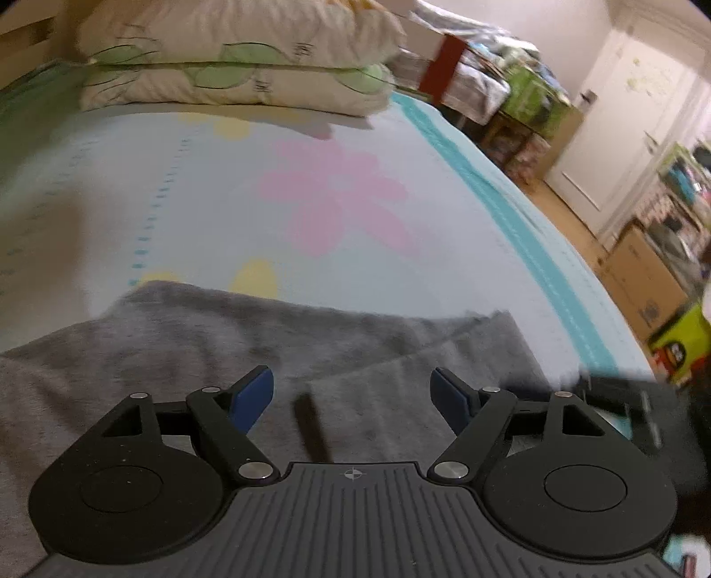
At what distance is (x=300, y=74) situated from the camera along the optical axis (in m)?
0.500

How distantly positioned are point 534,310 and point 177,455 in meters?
0.446

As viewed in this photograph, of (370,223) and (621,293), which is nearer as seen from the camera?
(370,223)

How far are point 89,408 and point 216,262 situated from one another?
0.535ft

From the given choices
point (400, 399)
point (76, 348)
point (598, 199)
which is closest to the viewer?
point (76, 348)

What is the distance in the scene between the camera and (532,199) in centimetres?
192.4

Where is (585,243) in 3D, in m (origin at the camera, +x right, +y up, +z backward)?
(1.662, 0.410, -1.875)

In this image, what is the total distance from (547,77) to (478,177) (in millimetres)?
1551

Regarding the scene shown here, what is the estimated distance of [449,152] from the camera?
0.704m

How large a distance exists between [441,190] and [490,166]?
0.363m

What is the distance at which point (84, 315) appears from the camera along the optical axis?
19.1cm

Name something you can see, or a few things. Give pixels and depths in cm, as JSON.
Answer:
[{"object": "bed", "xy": [186, 186], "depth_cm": 32.4}, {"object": "stacked pillows", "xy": [231, 66], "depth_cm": 44.9}, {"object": "grey pants", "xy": [275, 355], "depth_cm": 23.2}]

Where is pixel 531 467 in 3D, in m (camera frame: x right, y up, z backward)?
(0.039, -0.036, -0.057)

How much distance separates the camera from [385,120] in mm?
701

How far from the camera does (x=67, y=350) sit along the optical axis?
0.549 ft

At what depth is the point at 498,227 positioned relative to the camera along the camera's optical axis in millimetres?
522

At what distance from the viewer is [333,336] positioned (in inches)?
10.37

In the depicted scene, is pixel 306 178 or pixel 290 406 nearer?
pixel 290 406
